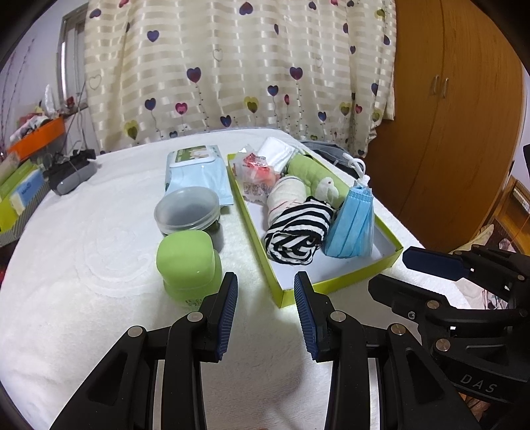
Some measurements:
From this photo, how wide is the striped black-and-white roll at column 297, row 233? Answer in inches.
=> It's about 2.1 in across.
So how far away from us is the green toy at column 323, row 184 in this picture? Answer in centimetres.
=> It's 24.5 cm away.
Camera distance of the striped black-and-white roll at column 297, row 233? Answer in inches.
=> Somewhere near 7.5 in.
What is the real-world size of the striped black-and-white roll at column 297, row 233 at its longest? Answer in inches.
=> Roughly 3.0 in at its longest.
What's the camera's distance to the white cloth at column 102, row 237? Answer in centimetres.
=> I'd estimate 22.9 cm.
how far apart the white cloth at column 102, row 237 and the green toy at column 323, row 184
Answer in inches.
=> Roughly 12.6 in.
